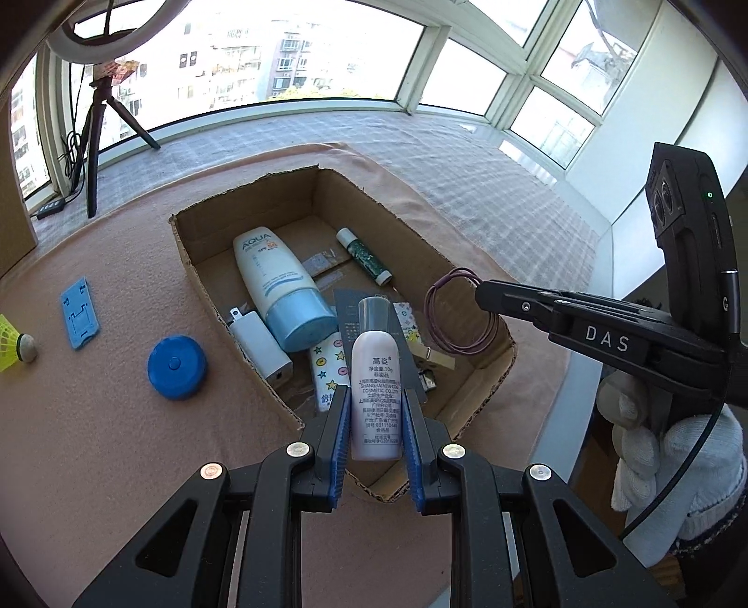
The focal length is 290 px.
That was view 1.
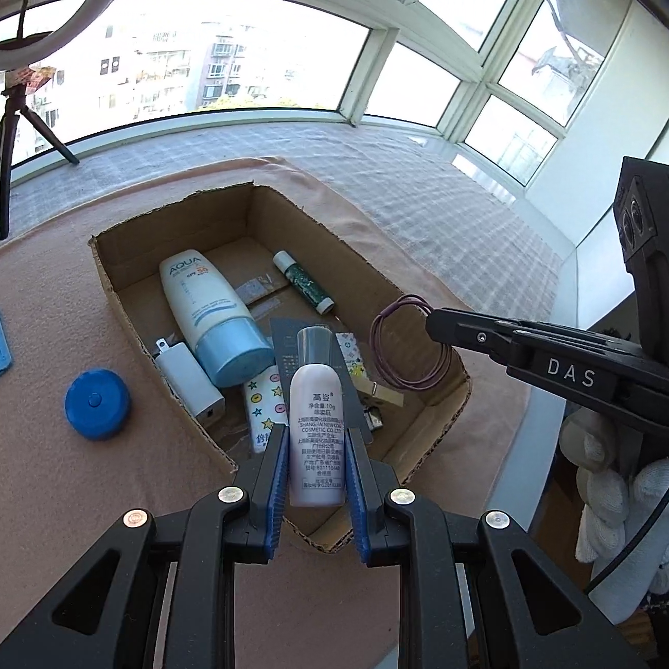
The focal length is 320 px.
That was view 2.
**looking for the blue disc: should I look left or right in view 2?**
Left.

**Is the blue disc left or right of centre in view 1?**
Left.

